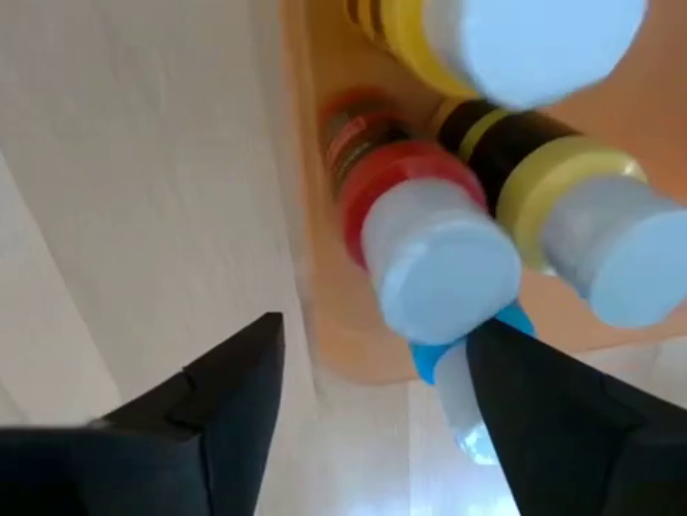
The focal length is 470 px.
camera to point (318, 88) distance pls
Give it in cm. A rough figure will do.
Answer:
About 16 centimeters from the camera.
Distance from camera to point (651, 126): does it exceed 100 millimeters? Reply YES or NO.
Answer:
YES
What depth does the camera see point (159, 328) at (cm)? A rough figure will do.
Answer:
The depth is 21 centimeters.
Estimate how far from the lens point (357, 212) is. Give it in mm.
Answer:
The depth is 104 millimeters.
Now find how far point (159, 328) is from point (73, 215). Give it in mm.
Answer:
Around 61 millimeters, point to point.
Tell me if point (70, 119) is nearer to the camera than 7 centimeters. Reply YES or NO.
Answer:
NO
